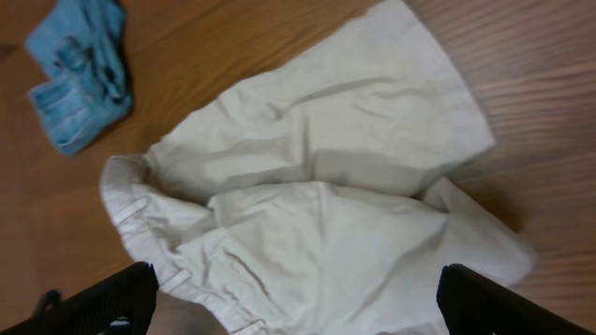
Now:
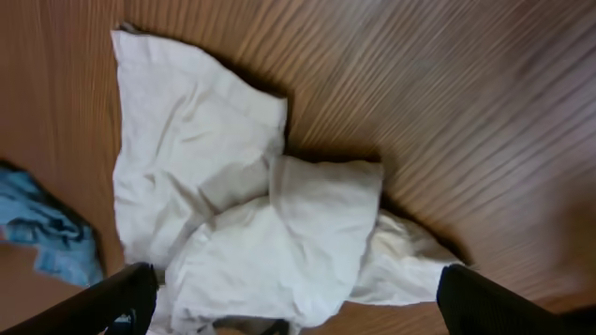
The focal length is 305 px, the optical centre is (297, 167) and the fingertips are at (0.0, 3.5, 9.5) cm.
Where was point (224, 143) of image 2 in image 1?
[399, 135]
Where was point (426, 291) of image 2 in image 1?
out of view
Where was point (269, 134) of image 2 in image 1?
[459, 158]
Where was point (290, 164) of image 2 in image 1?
[460, 193]
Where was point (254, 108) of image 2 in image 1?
[468, 132]
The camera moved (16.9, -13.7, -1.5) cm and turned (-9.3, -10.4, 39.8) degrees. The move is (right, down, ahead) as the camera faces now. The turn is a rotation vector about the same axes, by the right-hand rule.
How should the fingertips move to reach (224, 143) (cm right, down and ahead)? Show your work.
Match in image 1: (399, 135)
Lens distortion: small
Without the rotation = (399, 135) rotated by (9.3, 10.4, -39.8) degrees = (398, -3)
Disparity in x = 398 − 224 = 174 px
Pixels from centre = 398 − 297 = 101 px
Depth = (focal length × move right − pixels from centre × move ahead) / disparity = (305 × 16.9 − 101 × (-1.5)) / 174 = (5154.5 − (-151.5)) / 174 = 5306 / 174 = 30.5 cm
Right of the camera = (x − centre x) × depth / focal length = (224 − 297) × 30.5 / 305 = -7.3 cm
Down from the camera = (y − centre y) × depth / focal length = (143 − 167) × 30.5 / 305 = -2.4 cm
Offset = (right, down, depth) − fingertips = (-7.3, -2.4, 30.5) − (0.0, 3.5, 9.5) = (-7.3, -5.9, 21.0) cm
Between the fingers? no
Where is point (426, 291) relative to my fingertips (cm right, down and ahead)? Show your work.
Match in image 1: out of view, so can't triangulate
Depth by eye ≈ 26.7 cm
Right of the camera ≈ 11.5 cm
Down from the camera ≈ 10.9 cm
Offset = (right, down, depth) − fingertips = (11.5, 10.9, 26.7) − (0.0, 3.5, 9.5) = (11.5, 7.4, 17.2) cm
Between the fingers? no
